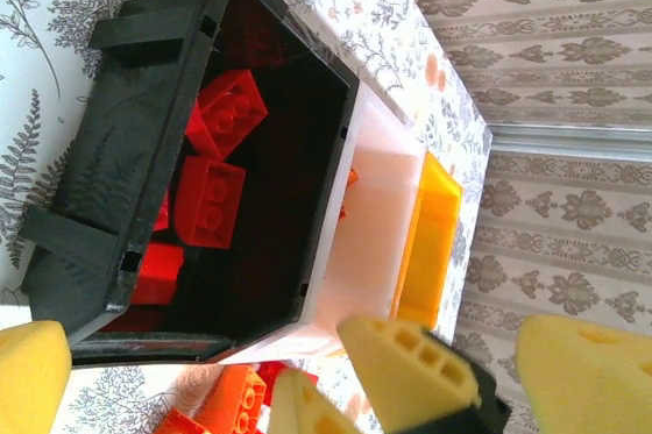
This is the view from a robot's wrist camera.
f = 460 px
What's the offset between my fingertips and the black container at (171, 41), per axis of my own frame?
4.5 cm left, then 4.2 cm up, then 10.7 cm forward
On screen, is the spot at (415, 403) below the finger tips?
Yes
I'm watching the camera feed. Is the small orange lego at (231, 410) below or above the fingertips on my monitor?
Below
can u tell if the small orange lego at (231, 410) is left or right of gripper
Left
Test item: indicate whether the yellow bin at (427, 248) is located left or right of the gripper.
Right
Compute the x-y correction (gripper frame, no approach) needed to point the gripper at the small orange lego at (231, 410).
3.6 cm left, then 19.3 cm down
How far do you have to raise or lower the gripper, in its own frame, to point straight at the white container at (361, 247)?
13.5 cm down
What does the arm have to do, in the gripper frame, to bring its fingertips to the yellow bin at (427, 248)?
13.9 cm right, then 18.9 cm down, then 29.8 cm forward
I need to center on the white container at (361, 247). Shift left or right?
Right
